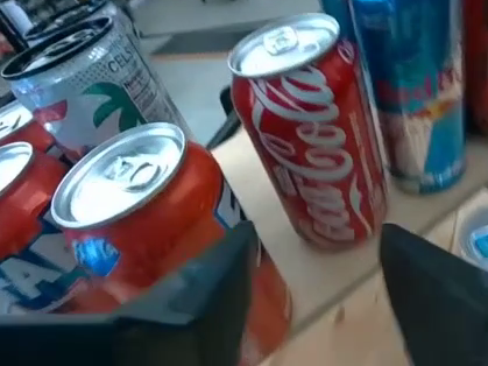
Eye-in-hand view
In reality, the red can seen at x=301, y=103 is 5.9 centimeters wide.
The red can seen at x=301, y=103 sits 16.0 centimeters from the camera.
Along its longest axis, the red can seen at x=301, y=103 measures 13.1 centimeters.
